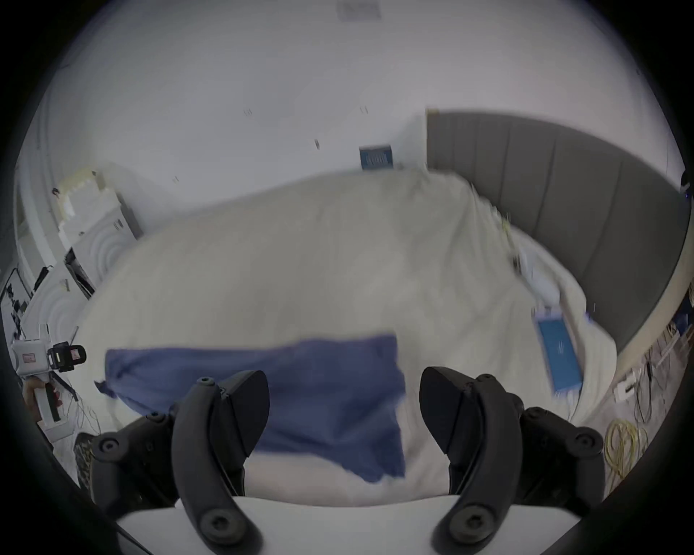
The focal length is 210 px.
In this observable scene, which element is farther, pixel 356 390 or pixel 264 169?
pixel 264 169

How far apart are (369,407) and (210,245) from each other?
2.150ft

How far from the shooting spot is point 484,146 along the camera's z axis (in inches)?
17.66

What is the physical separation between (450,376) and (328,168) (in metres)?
1.19

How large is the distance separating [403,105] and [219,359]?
4.262ft

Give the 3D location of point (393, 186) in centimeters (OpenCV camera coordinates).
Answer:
(16.6, -33.1, 68.4)

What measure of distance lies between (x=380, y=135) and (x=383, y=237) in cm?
84.7

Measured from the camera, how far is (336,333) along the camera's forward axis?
307 mm

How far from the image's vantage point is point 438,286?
0.33 m

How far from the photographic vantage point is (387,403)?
21.2cm

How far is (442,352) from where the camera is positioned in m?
0.25

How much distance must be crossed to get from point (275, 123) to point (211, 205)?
0.66 metres

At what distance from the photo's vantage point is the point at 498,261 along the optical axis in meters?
0.35

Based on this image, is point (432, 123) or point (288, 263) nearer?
point (288, 263)

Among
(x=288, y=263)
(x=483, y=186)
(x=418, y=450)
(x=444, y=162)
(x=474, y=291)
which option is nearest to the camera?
(x=418, y=450)

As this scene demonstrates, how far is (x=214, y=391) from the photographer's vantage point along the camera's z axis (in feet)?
0.20

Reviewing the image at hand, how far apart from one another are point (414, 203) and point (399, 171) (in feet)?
1.25

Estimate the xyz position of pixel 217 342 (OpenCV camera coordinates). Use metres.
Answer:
(-0.235, 0.116, 0.313)

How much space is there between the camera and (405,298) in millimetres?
331

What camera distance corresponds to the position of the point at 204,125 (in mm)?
773

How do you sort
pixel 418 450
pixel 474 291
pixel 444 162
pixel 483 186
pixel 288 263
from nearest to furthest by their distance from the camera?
pixel 418 450 < pixel 474 291 < pixel 288 263 < pixel 483 186 < pixel 444 162

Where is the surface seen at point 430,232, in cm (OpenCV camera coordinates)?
(19.0, -10.6, 44.0)

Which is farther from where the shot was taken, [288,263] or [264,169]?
[264,169]
